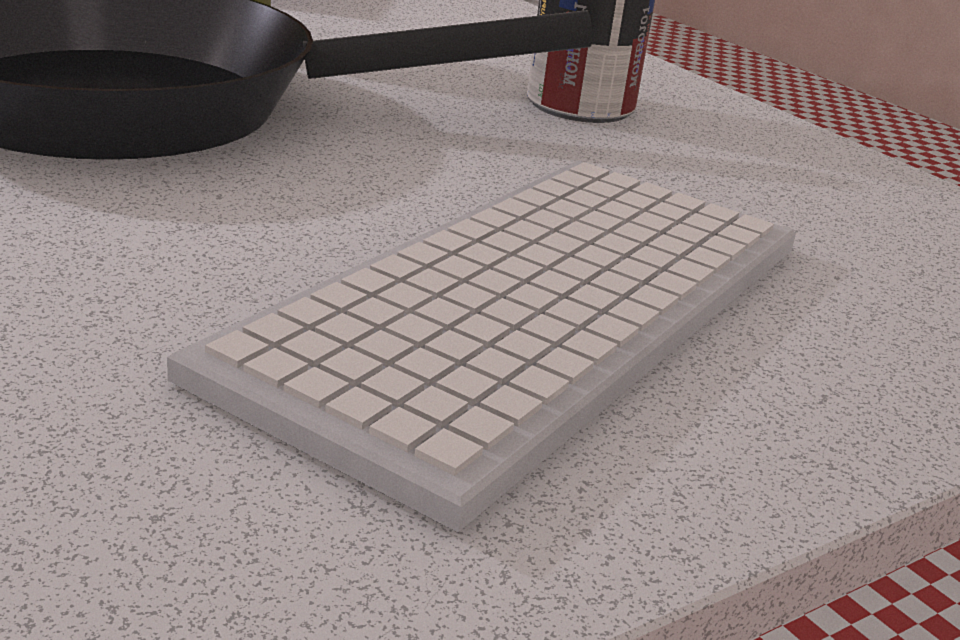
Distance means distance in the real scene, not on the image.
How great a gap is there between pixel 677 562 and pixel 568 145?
0.39 metres

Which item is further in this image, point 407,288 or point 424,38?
point 424,38

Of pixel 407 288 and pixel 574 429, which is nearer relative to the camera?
pixel 574 429

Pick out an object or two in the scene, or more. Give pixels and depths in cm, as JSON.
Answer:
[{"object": "keyboard", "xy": [484, 335], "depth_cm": 44.2}]

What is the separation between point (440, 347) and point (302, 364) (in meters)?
0.05

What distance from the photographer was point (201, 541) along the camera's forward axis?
0.34m

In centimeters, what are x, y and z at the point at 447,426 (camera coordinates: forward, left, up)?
(38.9, 1.1, -3.6)

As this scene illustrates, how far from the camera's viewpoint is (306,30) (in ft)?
2.29

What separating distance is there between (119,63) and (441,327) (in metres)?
0.40

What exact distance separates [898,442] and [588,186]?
221 mm

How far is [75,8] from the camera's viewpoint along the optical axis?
0.75 m

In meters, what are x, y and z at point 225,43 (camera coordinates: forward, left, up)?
(0.750, 0.167, 0.181)

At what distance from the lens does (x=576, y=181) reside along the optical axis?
0.60 m

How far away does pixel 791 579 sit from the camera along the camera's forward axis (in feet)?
1.22

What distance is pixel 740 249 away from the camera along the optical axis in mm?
544

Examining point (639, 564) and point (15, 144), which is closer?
point (639, 564)

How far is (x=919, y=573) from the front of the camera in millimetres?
1736

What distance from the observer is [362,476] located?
37.5cm
